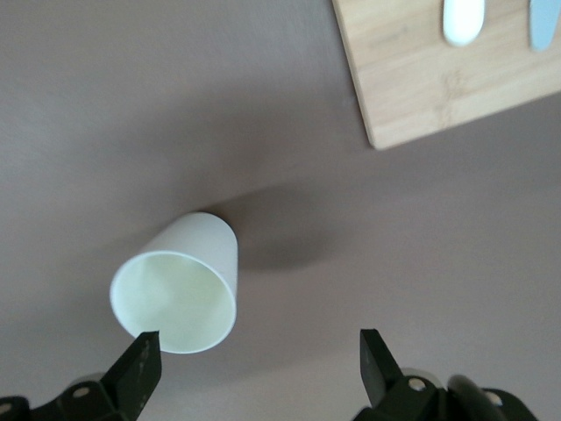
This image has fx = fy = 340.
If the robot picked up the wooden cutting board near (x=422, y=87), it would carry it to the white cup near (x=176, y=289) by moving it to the left in the frame.
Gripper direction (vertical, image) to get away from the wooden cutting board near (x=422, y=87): down.
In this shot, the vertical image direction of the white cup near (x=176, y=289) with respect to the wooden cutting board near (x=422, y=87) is down.
